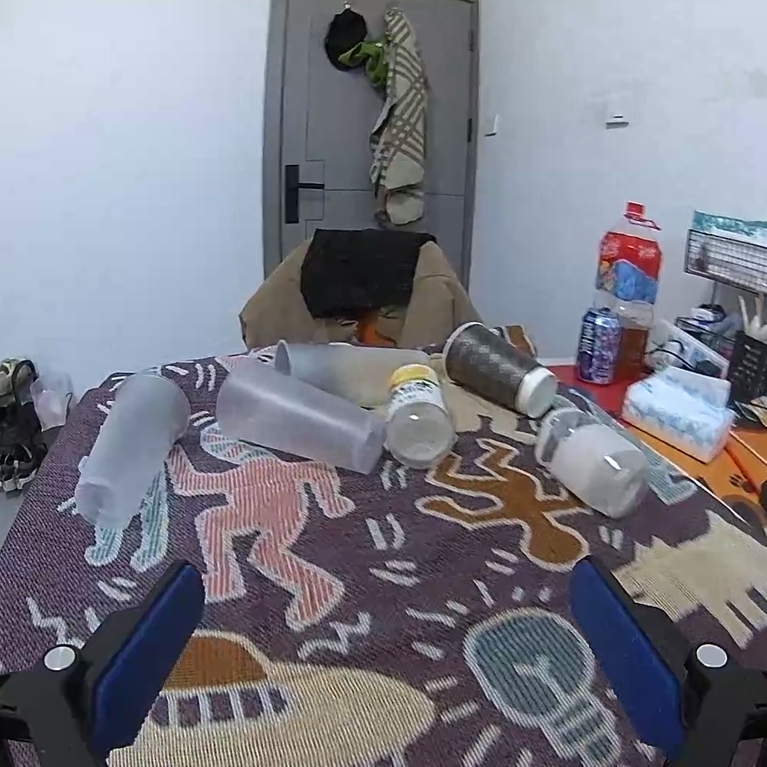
<question>If the camera were centred on the blue can at (601, 326) and should pan to centre the frosted plastic cup at (266, 408), which pan direction would be an error, left or right?</question>
<answer>right</answer>
<question>Sweeping your eyes across this photo in one direction, from which side, left or right, should you start so that the blue can at (601, 326) is seen before the frosted plastic cup at (266, 408)?</question>
<answer>right</answer>
